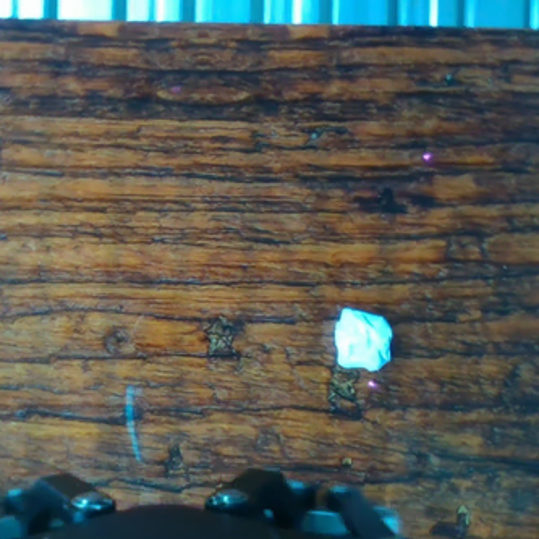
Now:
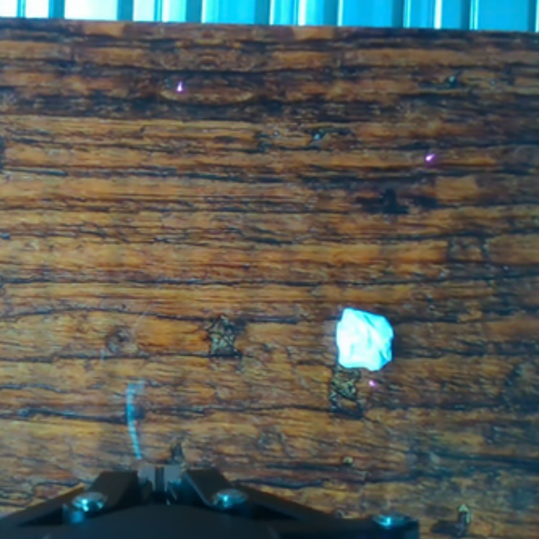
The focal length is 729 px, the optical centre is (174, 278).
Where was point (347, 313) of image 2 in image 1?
[345, 313]
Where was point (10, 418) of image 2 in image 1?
[7, 419]
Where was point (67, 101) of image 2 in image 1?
[62, 101]
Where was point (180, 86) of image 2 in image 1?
[176, 86]
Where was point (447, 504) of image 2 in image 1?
[446, 505]
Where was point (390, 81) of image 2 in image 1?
[387, 80]
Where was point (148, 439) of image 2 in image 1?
[145, 440]
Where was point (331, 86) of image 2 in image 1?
[327, 85]
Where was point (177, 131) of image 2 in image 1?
[173, 131]
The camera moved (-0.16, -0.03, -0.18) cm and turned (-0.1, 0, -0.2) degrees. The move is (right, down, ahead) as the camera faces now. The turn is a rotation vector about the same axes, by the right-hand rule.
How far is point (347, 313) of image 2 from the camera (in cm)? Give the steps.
In image 1: (345, 313)
Lens distortion: small
Without the rotation = (345, 313) rotated by (0.1, 0, 0.2) degrees = (345, 312)
Parallax in x = 345 - 347 = -2 px, too small to triangulate
Estimated depth ~ 42.9 cm
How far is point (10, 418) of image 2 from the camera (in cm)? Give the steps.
In image 1: (7, 419)
Lens distortion: small
Without the rotation = (7, 419) rotated by (0.1, 0, 0.2) degrees = (7, 417)
Parallax in x = 7 - 10 = -3 px, too small to triangulate
Estimated depth ~ 42.8 cm
